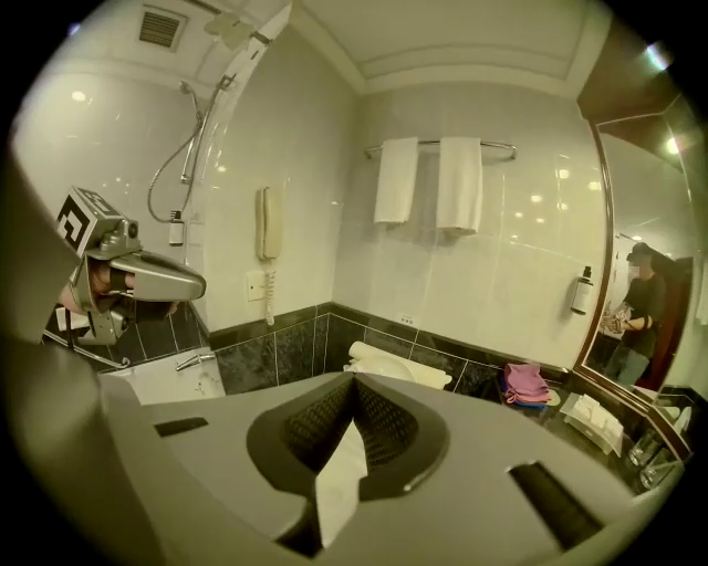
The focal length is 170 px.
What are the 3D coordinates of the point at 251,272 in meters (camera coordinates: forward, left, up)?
(0.473, 0.325, 0.048)

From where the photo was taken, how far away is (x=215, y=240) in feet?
1.177

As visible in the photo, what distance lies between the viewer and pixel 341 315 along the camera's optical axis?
0.855 metres

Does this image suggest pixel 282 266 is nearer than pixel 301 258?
Yes

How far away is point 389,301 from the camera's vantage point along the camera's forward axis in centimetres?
70.9

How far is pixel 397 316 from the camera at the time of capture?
699 mm

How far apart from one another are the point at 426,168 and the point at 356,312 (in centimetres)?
70.5

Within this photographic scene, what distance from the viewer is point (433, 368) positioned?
0.614 m

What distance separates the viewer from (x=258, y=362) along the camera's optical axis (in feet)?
1.812

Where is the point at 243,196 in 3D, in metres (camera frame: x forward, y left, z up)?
(0.390, 0.319, 0.262)

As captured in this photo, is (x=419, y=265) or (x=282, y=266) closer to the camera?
(x=282, y=266)

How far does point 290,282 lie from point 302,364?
442 millimetres

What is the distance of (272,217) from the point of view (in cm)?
43.5

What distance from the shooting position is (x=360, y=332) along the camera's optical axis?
31.78 inches

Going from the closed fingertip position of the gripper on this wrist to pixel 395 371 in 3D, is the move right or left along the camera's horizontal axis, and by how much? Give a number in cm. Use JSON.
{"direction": "right", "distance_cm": 14.3}

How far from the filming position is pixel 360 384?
0.098 m

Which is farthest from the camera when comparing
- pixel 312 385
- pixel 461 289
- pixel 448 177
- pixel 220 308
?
pixel 461 289

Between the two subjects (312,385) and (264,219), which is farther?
(264,219)

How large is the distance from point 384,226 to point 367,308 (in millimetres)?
380

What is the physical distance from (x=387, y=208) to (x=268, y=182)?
16.37 inches

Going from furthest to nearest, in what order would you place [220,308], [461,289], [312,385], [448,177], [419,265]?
1. [419,265]
2. [461,289]
3. [448,177]
4. [220,308]
5. [312,385]

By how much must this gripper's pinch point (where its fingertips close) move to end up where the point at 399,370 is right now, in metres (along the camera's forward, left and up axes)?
(0.411, -0.156, -0.227)

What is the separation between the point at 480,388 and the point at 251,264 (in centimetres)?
98.3

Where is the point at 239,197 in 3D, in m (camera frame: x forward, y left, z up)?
(0.381, 0.327, 0.255)

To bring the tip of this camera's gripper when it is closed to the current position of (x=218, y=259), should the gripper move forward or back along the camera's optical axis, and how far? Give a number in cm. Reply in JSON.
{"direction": "forward", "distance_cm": 27.2}

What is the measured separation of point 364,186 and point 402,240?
0.319m

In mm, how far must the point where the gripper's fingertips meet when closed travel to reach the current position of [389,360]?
490
